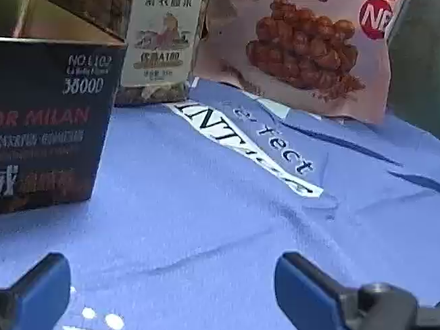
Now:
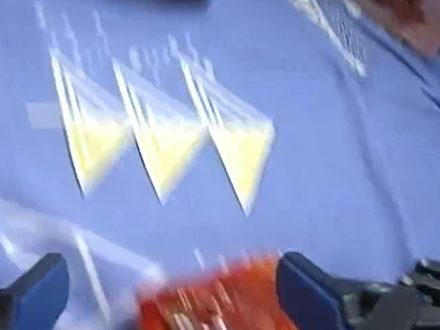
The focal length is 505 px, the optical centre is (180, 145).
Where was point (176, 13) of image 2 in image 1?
[43, 234]
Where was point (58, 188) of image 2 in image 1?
out of view
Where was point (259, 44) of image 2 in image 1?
[177, 229]
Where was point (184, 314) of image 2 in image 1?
out of view
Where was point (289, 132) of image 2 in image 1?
out of view
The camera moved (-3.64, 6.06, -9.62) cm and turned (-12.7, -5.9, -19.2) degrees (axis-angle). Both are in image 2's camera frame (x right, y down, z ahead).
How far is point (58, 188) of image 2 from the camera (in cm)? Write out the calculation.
In image 1: out of view, so can't triangulate
Estimated depth ≈ 18.4 cm
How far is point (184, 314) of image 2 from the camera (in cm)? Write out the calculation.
In image 1: out of view, so can't triangulate
Estimated depth ≈ 16.0 cm
